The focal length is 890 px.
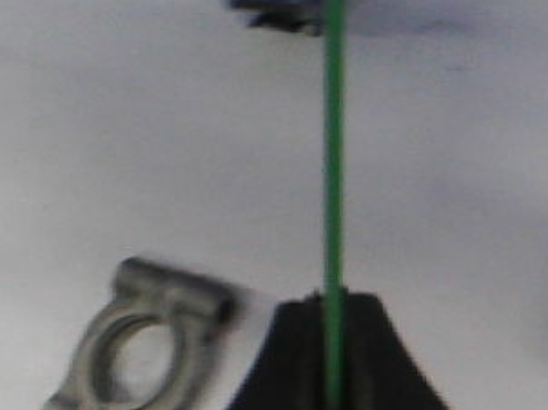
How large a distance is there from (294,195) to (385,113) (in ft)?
0.120

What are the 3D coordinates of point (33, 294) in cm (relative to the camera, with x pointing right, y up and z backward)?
(-7.5, -2.8, -29.0)

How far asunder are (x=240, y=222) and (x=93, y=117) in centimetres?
7.5

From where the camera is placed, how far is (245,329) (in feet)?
0.838

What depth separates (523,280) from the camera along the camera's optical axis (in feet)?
0.755

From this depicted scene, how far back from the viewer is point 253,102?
286 millimetres

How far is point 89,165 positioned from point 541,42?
15.1 cm

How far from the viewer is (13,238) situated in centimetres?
30.3

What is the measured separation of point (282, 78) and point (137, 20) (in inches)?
2.69

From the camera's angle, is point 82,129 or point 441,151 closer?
point 441,151

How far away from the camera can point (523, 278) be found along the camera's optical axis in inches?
9.07

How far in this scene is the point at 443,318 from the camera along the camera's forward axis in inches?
9.23

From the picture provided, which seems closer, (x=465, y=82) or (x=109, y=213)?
(x=465, y=82)

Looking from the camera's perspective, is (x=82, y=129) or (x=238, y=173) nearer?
(x=238, y=173)

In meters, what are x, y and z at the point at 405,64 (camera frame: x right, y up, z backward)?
(0.040, 0.043, -0.269)

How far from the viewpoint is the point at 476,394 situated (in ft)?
0.736

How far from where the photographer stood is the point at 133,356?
264 millimetres
